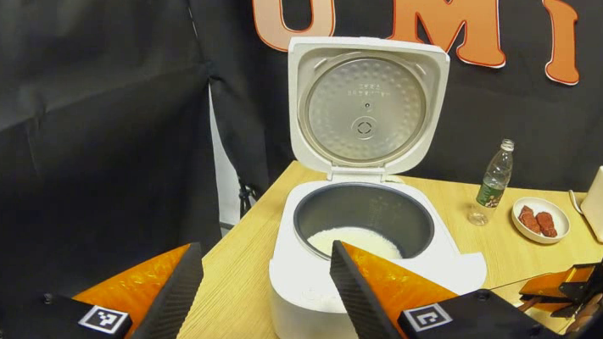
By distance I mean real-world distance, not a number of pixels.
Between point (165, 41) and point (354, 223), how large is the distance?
2.794 ft

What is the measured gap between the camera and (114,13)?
1.651ft

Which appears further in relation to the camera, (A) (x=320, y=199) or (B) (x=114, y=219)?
(B) (x=114, y=219)

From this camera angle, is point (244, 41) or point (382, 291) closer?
point (382, 291)

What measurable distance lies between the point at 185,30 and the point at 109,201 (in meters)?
0.750

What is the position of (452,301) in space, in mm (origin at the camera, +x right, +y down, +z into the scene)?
(59, 57, 79)

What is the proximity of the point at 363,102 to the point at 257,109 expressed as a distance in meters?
0.746

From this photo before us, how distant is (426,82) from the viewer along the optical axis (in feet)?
1.179

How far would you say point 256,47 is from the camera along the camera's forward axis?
909 millimetres

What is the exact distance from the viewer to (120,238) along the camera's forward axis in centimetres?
66.1

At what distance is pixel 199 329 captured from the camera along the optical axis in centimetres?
34.2

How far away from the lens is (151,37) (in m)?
0.666

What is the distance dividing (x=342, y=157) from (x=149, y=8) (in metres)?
0.808

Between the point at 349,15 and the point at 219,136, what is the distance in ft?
2.611

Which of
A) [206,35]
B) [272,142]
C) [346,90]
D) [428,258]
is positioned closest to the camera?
[428,258]

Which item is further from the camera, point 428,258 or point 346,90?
point 346,90

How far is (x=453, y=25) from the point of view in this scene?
0.554 m

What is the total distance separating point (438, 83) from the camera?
353 mm

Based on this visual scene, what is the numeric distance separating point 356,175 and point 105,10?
80.2 centimetres

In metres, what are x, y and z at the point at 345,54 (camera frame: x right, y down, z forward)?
(0.068, -0.182, 0.351)

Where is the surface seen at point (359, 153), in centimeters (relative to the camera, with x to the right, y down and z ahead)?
(10.2, -3.0, 47.0)

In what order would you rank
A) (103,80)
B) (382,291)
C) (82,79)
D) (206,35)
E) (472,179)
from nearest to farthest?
(382,291) < (82,79) < (103,80) < (472,179) < (206,35)

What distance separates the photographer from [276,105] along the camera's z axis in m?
0.997
